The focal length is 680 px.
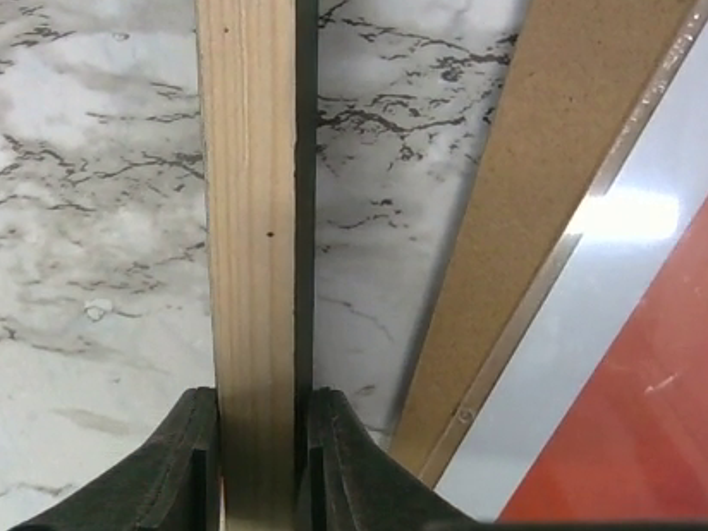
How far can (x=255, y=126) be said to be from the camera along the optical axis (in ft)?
0.361

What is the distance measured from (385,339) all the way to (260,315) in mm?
40

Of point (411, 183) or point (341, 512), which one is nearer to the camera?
point (341, 512)

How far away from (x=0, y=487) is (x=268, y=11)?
0.152 metres

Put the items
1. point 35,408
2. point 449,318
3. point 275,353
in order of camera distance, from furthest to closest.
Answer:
point 35,408 → point 449,318 → point 275,353

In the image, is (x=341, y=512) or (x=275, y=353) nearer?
(x=341, y=512)

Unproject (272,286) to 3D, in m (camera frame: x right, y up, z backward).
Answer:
(-0.014, -0.004, -0.118)

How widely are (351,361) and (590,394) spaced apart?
5.2 cm

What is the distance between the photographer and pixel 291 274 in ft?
0.383

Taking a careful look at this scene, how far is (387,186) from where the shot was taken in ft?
0.454

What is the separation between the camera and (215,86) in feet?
0.358

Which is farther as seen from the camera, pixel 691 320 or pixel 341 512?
pixel 691 320

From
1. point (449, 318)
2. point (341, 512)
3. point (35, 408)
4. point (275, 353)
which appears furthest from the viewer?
point (35, 408)

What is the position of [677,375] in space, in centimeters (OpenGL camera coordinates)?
(6.7, -2.3, -14.4)

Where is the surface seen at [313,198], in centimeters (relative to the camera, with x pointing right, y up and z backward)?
(-0.8, 1.3, -13.7)

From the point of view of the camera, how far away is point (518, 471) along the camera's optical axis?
0.156 m

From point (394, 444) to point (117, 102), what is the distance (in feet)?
0.317

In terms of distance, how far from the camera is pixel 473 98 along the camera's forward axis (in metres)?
0.131

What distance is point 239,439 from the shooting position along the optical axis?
0.129 meters

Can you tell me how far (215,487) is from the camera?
0.116m

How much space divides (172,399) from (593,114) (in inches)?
4.40

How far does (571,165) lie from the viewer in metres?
0.130

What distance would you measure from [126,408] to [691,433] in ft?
0.430
